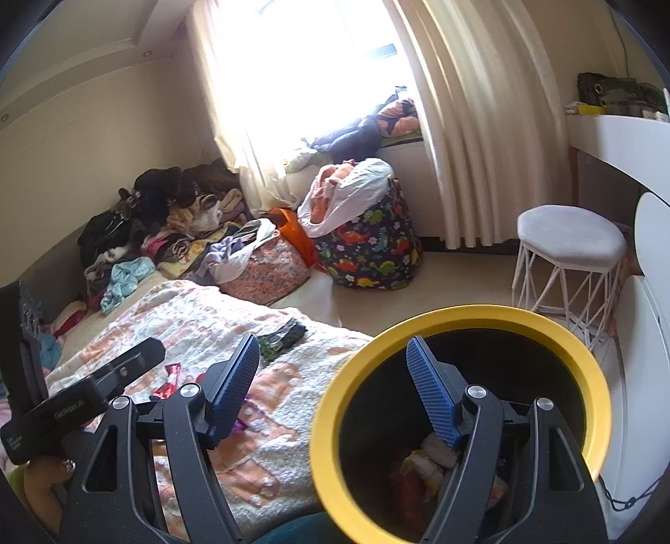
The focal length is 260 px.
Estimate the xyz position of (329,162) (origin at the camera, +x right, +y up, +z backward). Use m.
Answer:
(-0.027, 0.702, -1.511)

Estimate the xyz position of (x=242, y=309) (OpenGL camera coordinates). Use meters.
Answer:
(-0.177, -0.068, -0.477)

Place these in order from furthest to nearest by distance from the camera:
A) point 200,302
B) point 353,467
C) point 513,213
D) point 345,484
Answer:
1. point 513,213
2. point 200,302
3. point 353,467
4. point 345,484

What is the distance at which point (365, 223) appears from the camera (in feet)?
3.504

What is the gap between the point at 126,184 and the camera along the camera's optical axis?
1.704m

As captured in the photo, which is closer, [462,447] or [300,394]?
[462,447]

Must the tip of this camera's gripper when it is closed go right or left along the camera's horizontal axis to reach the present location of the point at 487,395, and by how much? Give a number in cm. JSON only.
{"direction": "right", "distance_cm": 5.0}

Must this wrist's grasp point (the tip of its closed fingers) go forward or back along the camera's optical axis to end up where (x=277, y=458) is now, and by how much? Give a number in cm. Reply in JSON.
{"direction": "forward", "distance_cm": 7.5}

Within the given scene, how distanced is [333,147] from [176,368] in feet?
4.569

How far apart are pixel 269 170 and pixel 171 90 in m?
1.867

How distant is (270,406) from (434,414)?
230mm

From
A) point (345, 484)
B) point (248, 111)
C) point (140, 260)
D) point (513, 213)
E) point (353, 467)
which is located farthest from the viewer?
point (248, 111)

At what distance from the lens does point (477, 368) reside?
0.260 meters

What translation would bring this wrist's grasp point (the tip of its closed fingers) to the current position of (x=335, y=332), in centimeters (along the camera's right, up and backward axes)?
(0.2, -4.3, -22.4)

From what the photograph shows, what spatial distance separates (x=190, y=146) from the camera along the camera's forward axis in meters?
2.155

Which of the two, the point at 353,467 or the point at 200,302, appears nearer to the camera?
the point at 353,467

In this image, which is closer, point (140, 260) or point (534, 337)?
point (534, 337)

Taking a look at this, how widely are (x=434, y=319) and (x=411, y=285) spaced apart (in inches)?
39.00

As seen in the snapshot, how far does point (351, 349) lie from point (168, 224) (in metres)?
1.686

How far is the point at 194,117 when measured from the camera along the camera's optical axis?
207.3cm

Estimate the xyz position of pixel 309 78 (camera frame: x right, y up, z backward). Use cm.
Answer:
(-20.8, 170.3, -173.9)

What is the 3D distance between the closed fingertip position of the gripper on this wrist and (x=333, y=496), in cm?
12.2

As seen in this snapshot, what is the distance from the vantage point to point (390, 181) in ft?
3.557

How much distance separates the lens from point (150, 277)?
1185mm

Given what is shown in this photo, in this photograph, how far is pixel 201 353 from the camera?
0.372 m

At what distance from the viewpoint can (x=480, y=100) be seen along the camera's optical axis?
745 mm

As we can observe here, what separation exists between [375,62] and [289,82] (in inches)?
29.46
